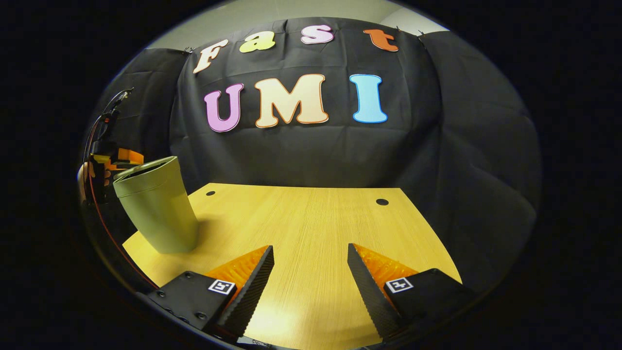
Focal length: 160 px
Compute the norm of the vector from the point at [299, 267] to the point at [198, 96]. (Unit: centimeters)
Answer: The distance is about 112.6 cm.
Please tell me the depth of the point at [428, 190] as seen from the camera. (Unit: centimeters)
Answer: Roughly 69.7 cm from the viewpoint.
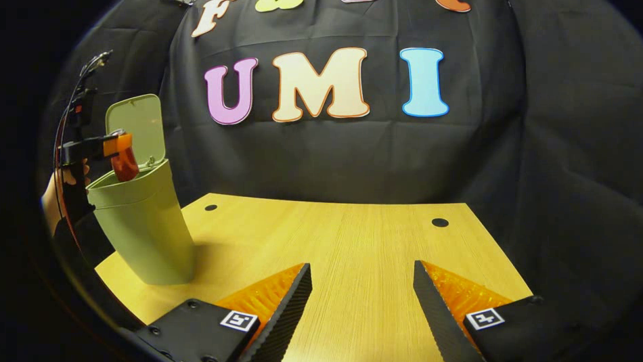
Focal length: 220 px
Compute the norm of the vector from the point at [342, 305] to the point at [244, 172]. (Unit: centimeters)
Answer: The distance is about 71.2 cm.
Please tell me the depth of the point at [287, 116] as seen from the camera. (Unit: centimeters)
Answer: Roughly 77.9 cm from the viewpoint.
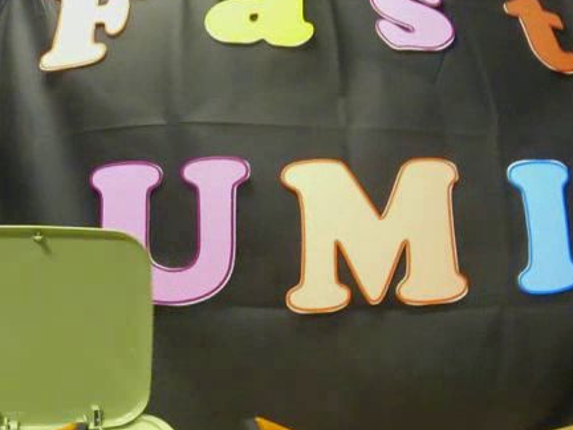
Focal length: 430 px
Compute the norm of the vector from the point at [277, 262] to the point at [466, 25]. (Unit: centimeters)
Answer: The distance is about 73.7 cm.
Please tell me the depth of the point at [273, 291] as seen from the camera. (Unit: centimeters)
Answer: Roughly 72.3 cm from the viewpoint.
